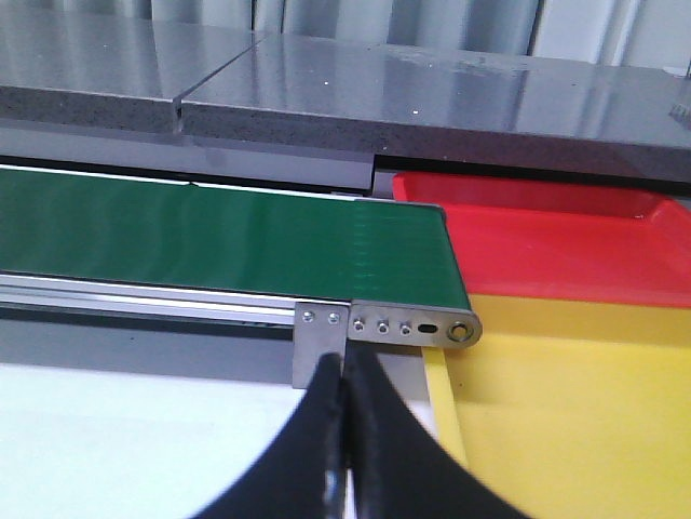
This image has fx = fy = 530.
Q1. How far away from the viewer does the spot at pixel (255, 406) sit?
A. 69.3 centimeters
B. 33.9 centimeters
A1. B

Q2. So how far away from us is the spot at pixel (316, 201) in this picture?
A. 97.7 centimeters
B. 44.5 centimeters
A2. B

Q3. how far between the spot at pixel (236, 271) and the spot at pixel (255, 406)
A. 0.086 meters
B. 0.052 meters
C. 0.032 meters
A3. A

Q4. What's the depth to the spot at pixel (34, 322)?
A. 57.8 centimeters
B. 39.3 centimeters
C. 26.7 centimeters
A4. B

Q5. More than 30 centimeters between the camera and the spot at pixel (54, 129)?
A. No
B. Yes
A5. B

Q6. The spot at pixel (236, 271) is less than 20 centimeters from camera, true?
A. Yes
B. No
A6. B

